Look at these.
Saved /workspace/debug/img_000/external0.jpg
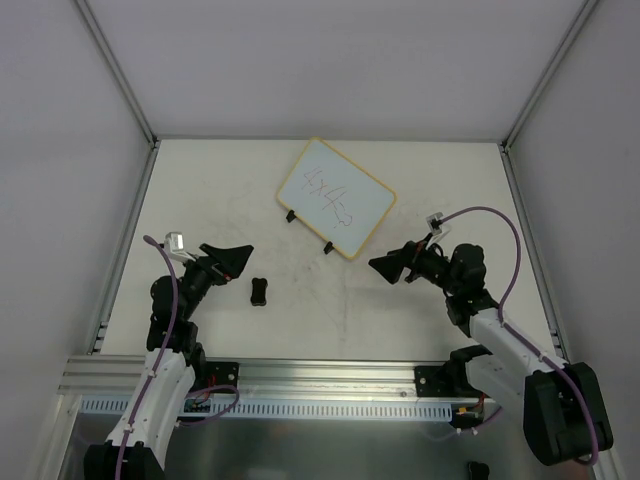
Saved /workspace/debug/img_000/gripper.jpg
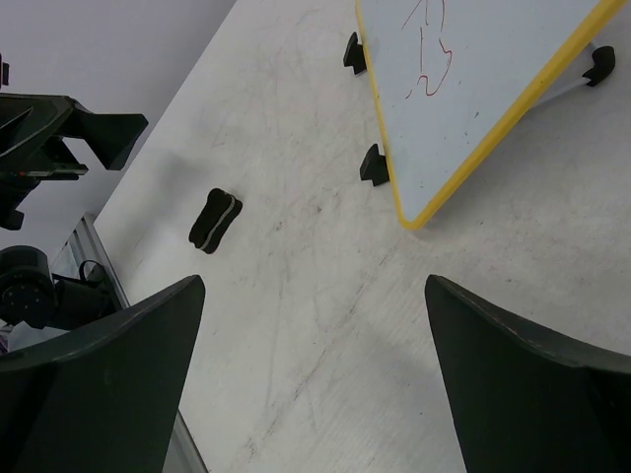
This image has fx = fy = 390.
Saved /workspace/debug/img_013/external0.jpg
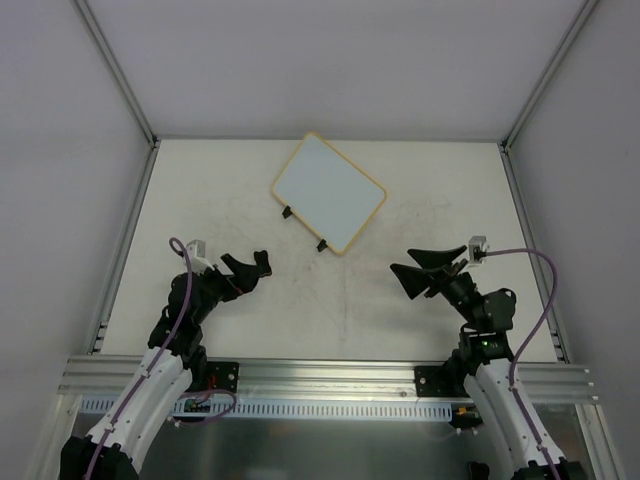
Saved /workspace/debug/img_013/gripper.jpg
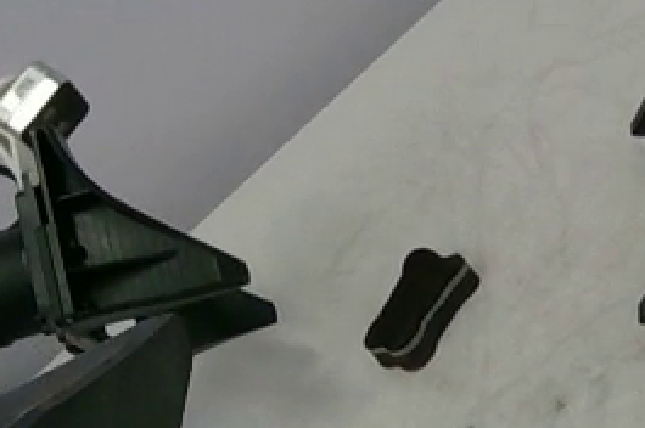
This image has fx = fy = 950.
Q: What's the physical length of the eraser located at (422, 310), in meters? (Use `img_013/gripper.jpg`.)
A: 0.073 m
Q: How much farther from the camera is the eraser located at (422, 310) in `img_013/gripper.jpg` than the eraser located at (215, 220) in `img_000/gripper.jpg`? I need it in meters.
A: 0.086 m
